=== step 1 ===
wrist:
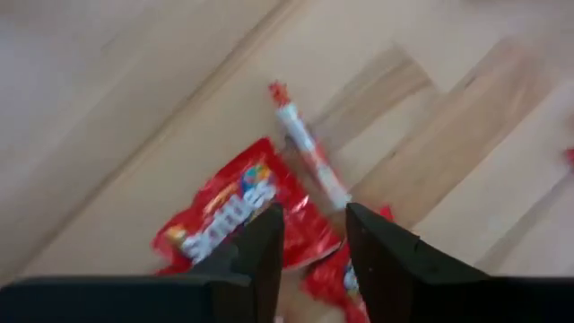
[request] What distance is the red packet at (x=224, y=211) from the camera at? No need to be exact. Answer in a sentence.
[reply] The distance between the lens and the red packet at (x=224, y=211) is 15 cm.
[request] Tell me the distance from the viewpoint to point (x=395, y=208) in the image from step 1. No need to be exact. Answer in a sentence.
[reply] In camera coordinates, point (x=395, y=208) in the image from step 1 has a depth of 17 cm.
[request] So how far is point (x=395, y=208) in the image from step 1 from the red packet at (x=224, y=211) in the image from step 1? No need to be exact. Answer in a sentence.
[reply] Measured in 3D, the distance from point (x=395, y=208) in the image from step 1 to the red packet at (x=224, y=211) in the image from step 1 is 10 cm.
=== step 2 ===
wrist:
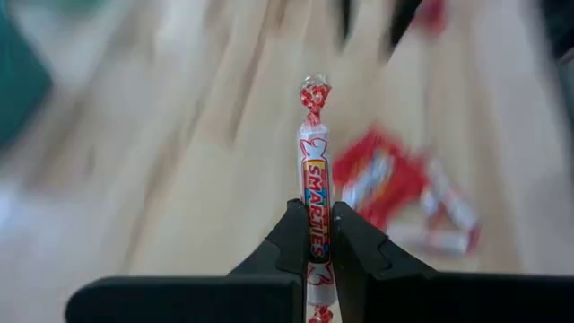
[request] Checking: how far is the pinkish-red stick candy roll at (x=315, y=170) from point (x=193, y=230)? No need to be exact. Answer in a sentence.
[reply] The Euclidean distance from the pinkish-red stick candy roll at (x=315, y=170) to point (x=193, y=230) measures 18 cm.
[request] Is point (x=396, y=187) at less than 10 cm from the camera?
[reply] Nope
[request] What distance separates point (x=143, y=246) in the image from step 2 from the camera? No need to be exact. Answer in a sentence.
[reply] The camera sees point (x=143, y=246) in the image from step 2 at a depth of 23 cm.
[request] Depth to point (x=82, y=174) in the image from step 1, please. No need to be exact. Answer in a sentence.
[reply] Along the camera's viewing axis, point (x=82, y=174) in the image from step 1 is 15 cm out.
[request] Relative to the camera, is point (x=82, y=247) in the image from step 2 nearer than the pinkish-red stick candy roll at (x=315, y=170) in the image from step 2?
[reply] Nope
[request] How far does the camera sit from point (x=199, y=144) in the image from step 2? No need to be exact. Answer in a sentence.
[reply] Looking through the camera, point (x=199, y=144) in the image from step 2 is about 28 cm away.
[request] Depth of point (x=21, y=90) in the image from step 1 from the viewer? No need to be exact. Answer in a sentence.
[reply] Looking through the camera, point (x=21, y=90) in the image from step 1 is about 15 cm away.
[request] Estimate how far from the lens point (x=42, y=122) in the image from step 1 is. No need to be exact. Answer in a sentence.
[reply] In camera coordinates, point (x=42, y=122) in the image from step 1 has a depth of 15 cm.
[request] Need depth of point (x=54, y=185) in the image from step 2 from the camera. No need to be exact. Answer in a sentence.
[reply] From where the picture was taken, point (x=54, y=185) in the image from step 2 is about 26 cm away.
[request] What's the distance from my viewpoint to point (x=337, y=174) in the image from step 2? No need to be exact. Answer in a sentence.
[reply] Point (x=337, y=174) in the image from step 2 appears at a camera distance of 26 cm.
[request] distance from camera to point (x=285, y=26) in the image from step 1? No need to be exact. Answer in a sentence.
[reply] Point (x=285, y=26) in the image from step 1 is at a depth of 15 cm.
